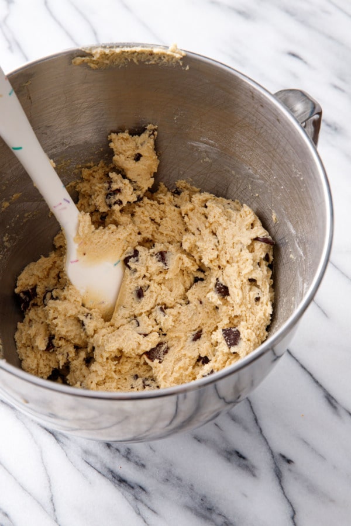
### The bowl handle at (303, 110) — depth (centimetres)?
52.0 cm

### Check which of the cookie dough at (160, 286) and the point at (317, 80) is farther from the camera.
the point at (317, 80)

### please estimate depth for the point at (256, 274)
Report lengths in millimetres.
554 mm

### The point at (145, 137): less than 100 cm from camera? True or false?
true

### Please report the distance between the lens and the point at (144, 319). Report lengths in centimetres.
56.4 cm

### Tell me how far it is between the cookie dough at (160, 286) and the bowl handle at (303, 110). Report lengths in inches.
6.1 in

